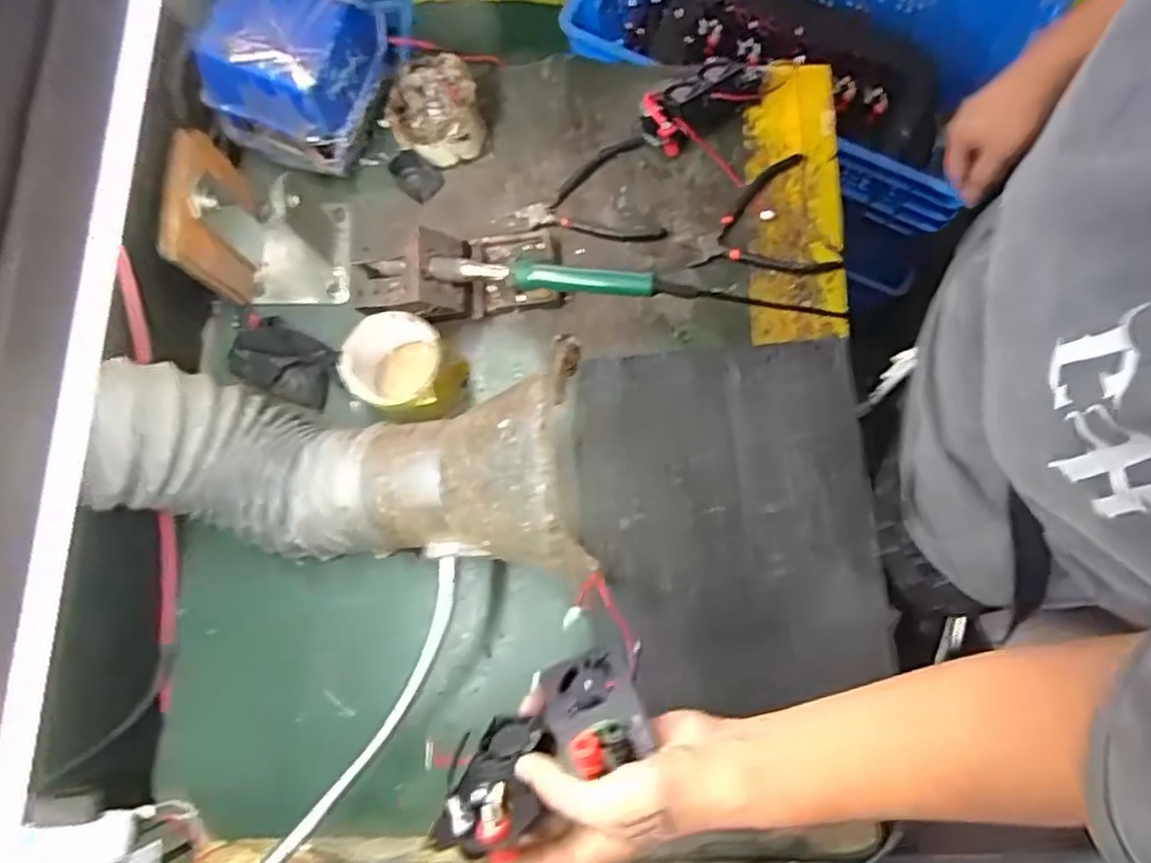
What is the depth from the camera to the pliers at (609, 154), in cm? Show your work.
Opposite edges: (523, 228), (668, 229)
Actual size across the view ~ 14.3 cm
Apparent size = sqrt((668 - 523)**2 + (229 - 228)**2) = 145 px
Focal length ~ 700 px
Distance from the camera = focal length * actual size / apparent size = 700 * 14.3 / 145 = 69.0 cm
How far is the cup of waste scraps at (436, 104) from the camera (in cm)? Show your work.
Opposite edges: (439, 51), (439, 168)
Actual size across the view ~ 11.4 cm
Apparent size = 168 - 51 = 117 px
Distance from the camera = focal length * actual size / apparent size = 700 * 11.4 / 117 = 68.2 cm
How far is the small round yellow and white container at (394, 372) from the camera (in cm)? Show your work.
Opposite edges: (337, 369), (467, 369)
Actual size across the view ~ 11.7 cm
Apparent size = 467 - 337 = 130 px
Distance from the camera = focal length * actual size / apparent size = 700 * 11.7 / 130 = 63.0 cm
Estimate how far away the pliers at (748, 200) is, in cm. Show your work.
Opposite edges: (687, 266), (844, 265)
Actual size across the view ~ 15.6 cm
Apparent size = sqrt((844 - 687)**2 + (266 - 265)**2) = 157 px
Distance from the camera = focal length * actual size / apparent size = 700 * 15.6 / 157 = 69.6 cm
